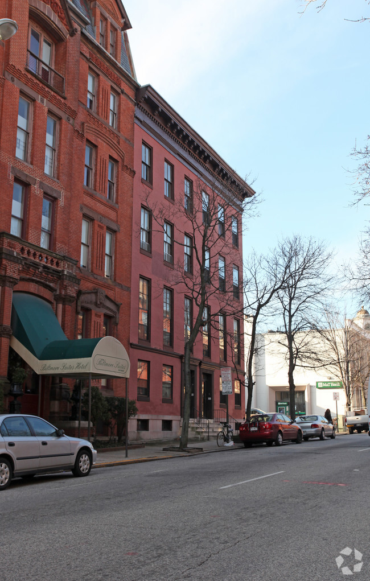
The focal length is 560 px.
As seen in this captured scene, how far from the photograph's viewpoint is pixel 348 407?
46375 mm

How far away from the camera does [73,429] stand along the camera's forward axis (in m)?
19.8

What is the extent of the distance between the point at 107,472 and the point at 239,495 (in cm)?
556

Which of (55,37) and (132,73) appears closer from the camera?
(55,37)

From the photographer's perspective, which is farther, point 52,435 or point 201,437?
point 201,437

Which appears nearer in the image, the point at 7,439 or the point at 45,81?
the point at 7,439

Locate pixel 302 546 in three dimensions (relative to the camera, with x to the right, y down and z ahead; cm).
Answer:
(128, 279, 616)

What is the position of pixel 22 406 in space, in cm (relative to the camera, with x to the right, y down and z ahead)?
(-553, 393, 1920)

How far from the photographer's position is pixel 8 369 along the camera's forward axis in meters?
18.6

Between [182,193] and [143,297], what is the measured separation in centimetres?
725

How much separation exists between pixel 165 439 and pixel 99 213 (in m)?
11.4

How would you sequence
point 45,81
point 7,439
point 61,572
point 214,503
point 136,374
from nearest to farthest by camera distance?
1. point 61,572
2. point 214,503
3. point 7,439
4. point 45,81
5. point 136,374

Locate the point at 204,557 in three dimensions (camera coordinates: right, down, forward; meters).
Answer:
(0.20, 2.69, 5.68)

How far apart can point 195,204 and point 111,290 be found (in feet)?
32.8

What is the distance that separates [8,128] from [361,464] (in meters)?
15.6

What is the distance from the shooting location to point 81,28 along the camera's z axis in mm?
24016

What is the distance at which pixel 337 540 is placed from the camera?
6.48m

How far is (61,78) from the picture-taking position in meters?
22.7

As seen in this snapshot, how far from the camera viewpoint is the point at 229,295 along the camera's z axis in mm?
36219

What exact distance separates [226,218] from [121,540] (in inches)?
772

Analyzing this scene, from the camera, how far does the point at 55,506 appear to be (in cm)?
881

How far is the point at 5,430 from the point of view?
450 inches

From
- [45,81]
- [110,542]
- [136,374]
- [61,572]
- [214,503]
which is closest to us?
[61,572]
